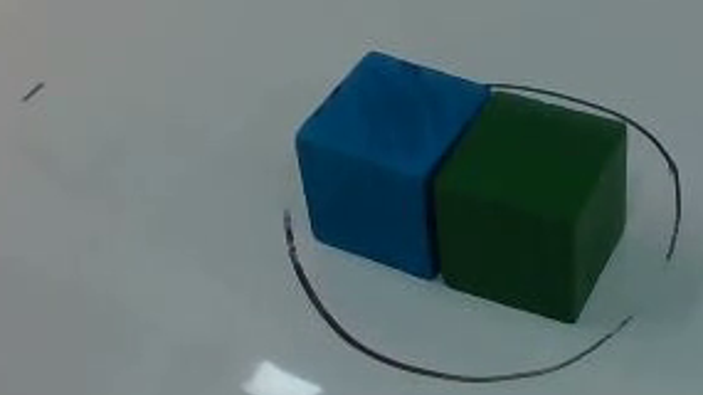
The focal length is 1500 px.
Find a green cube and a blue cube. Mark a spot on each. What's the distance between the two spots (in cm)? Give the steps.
Green cube: at (536, 206), depth ~ 46.5 cm
Blue cube: at (386, 159), depth ~ 48.0 cm
Offset in the image plane ~ 5.0 cm
Depth offset = 48.0 - 46.5 = 1.5 cm
Straight-line distance = sqrt(offset in the image plane**2 + depth offset**2) = sqrt(5.0**2 + 1.5**2) = 5.2 cm
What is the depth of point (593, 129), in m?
0.49
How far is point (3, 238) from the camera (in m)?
0.55
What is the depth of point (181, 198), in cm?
55.2
